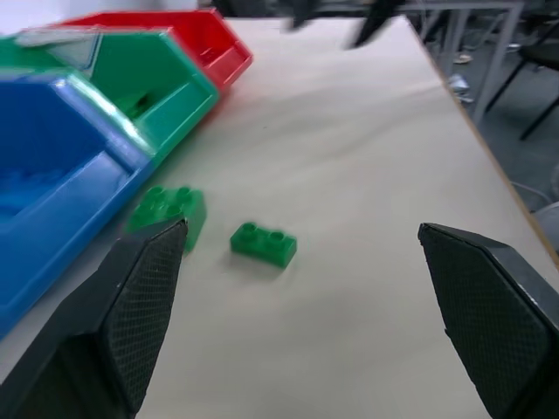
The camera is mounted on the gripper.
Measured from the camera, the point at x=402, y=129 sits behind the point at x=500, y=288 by 23 cm.
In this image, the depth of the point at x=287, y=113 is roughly 33 cm.
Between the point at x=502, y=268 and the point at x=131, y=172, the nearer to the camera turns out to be the point at x=502, y=268.
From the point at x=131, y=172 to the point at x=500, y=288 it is 18 cm.
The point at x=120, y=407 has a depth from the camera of 6 cm.
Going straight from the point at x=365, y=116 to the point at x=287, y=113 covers 7 cm.
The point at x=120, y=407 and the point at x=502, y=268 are 8 cm apart.
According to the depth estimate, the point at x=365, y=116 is 32 cm from the camera.
